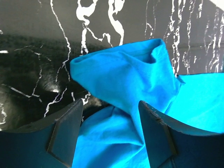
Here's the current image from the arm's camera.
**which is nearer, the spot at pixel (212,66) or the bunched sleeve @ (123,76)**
bunched sleeve @ (123,76)

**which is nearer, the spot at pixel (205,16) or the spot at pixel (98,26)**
spot at pixel (98,26)

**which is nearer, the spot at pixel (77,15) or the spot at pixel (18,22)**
spot at pixel (18,22)

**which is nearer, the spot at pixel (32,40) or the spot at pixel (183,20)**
spot at pixel (32,40)

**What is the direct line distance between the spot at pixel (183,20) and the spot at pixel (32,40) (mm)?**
256

